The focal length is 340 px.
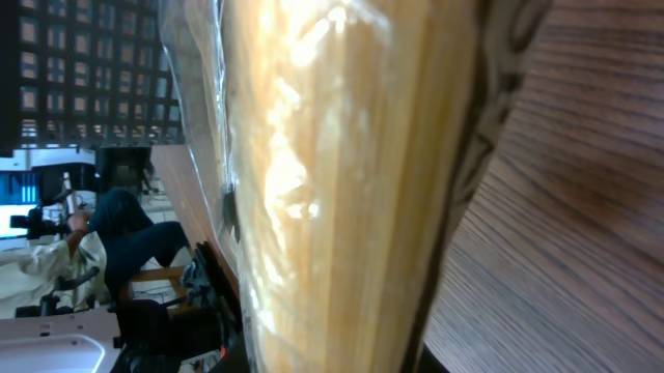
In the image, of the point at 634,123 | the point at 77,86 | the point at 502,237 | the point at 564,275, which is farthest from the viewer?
the point at 77,86

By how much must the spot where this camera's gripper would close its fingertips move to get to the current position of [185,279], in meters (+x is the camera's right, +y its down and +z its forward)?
(-0.245, 0.126, 0.476)

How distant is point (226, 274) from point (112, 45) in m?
0.354

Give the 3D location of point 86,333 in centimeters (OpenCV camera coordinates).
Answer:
(-25.6, 15.6, 35.1)

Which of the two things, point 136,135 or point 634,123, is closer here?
point 634,123

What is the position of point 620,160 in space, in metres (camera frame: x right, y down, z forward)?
(0.156, -0.013, 0.178)

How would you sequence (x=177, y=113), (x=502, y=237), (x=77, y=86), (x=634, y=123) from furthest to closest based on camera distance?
(x=177, y=113) > (x=77, y=86) > (x=502, y=237) > (x=634, y=123)

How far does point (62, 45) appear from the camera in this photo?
374 millimetres

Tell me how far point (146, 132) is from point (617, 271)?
1.721 ft

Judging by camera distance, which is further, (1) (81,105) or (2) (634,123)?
(1) (81,105)

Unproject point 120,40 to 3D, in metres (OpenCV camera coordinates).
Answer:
(-0.257, -0.178, 0.412)

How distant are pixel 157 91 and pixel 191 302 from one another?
30.0 centimetres

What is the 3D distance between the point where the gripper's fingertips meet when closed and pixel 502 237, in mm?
173

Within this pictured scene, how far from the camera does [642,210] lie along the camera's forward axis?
0.172m

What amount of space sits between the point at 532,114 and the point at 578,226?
7.2cm

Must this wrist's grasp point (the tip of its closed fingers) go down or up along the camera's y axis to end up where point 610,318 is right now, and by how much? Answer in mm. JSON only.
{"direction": "down", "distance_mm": 38}

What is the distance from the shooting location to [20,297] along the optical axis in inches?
59.25

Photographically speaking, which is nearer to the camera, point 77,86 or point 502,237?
point 502,237

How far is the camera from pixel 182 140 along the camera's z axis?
1.709 feet

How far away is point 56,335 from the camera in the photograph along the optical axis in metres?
0.333

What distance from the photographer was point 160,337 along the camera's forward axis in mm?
406

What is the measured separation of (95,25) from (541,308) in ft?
1.691

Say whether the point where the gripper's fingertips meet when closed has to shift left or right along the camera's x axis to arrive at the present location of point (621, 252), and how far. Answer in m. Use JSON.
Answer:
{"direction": "right", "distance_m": 0.157}

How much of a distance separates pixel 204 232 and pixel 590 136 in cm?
56.7

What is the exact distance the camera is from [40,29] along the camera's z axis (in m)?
0.357

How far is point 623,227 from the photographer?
178mm

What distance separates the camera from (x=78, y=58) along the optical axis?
1.273ft
